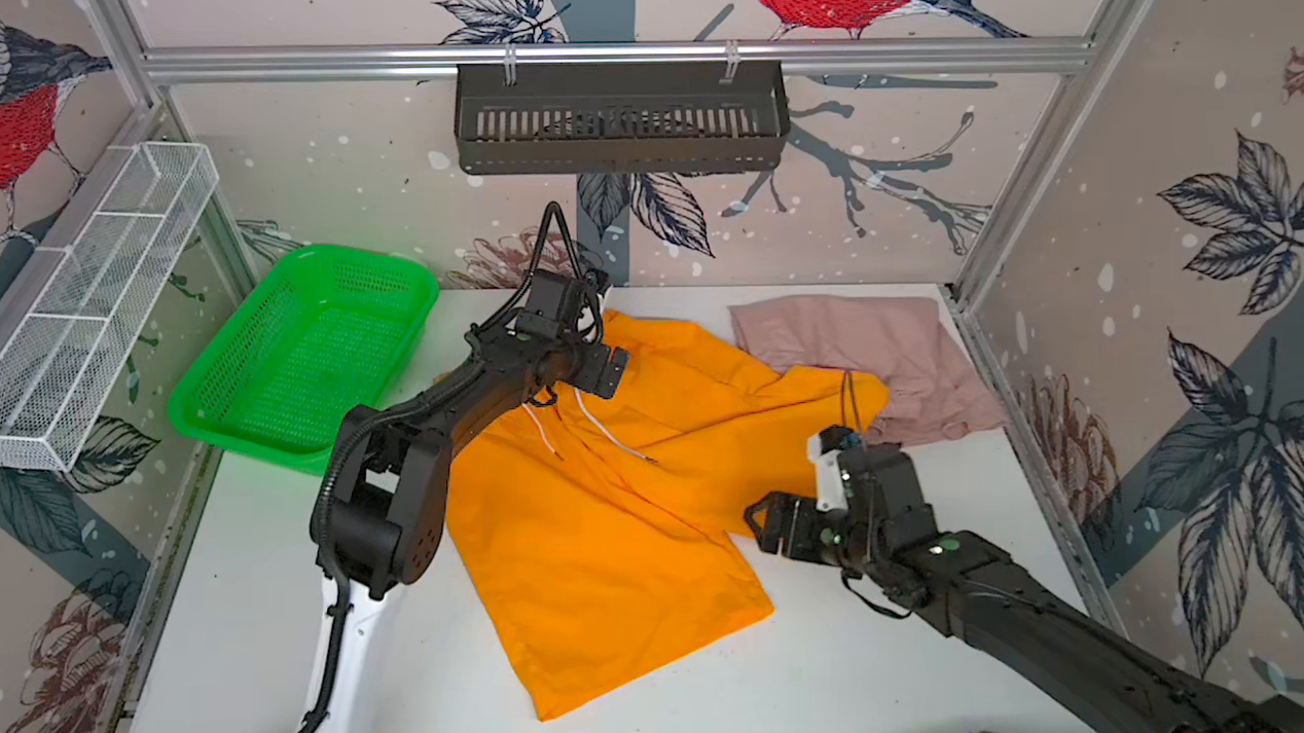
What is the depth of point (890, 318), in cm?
115.0
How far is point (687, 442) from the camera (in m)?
1.015
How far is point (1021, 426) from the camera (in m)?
1.121
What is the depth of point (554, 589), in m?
0.909
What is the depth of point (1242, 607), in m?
0.750
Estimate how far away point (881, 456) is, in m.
0.682
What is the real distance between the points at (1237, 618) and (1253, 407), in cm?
21.8
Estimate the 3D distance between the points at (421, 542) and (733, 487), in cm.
50.9
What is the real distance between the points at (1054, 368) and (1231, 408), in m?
0.304
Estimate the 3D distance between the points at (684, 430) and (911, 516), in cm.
39.0
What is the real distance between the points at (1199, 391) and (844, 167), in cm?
51.6
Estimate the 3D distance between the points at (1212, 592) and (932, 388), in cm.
37.5
